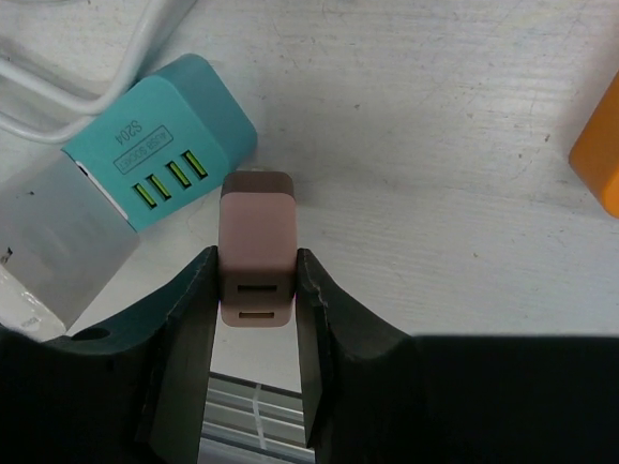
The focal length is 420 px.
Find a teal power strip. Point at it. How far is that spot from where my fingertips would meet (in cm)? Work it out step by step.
Where the fingertips would meet: at (258, 259), depth ≈ 14.9 cm
Teal power strip: at (165, 145), depth ≈ 16.3 cm
Ahead = object depth - fingertip depth = 16.3 - 14.9 = 1.4 cm
Right of the fingertips ≈ -3.7 cm
Down from the fingertips ≈ -4.3 cm
Straight-line distance = √(ahead² + right² + down²) = √(1.4² + (-3.7)² + (-4.3)²) = 5.8 cm
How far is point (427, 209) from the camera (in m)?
0.183
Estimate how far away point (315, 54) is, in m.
0.160
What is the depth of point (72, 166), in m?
0.178
